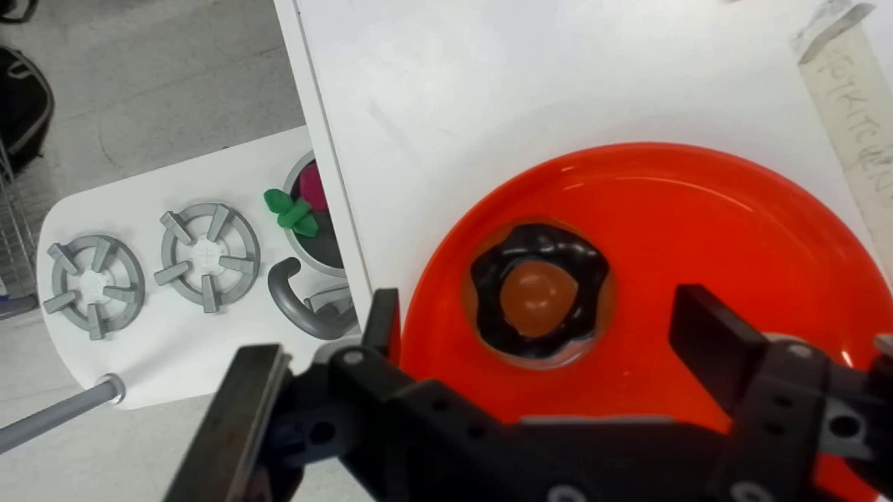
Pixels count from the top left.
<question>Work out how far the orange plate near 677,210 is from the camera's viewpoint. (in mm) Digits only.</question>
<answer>203</answer>
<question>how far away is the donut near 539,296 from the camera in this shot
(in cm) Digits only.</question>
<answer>20.3</answer>
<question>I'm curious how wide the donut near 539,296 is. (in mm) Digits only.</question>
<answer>62</answer>
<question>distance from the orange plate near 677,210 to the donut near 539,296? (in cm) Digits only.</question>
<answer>6.4</answer>
